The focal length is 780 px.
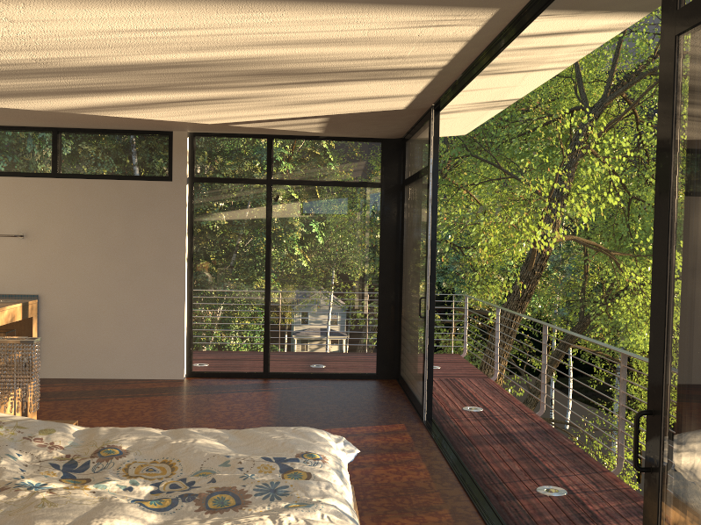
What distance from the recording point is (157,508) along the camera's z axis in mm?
2437

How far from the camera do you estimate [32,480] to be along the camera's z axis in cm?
263

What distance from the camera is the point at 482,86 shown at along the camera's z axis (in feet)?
17.9

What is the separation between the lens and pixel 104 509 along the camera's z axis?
91.5 inches

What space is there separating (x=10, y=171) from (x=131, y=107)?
12.5 feet

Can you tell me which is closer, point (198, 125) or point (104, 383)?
point (198, 125)

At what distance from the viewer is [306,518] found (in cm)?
235

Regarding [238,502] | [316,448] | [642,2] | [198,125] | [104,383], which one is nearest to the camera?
[238,502]

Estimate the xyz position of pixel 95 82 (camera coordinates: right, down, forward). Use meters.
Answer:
(-1.24, -0.88, 3.81)

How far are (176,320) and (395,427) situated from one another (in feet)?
9.44

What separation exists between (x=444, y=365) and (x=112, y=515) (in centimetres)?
692

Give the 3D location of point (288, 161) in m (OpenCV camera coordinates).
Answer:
(-0.63, -1.03, 7.92)

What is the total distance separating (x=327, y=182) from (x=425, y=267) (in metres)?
2.12

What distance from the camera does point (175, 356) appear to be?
7812 mm

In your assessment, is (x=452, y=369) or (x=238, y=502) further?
(x=452, y=369)

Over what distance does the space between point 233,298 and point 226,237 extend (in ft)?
2.03

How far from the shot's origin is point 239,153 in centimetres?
789

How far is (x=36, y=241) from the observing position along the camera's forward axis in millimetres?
7709

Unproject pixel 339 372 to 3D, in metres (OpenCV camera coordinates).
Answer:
(-0.11, 1.14, 8.01)

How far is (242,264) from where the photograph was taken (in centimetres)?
792

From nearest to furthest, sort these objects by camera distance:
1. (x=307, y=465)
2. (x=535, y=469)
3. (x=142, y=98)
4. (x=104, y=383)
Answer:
(x=307, y=465) → (x=142, y=98) → (x=535, y=469) → (x=104, y=383)

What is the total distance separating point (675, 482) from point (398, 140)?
630 cm
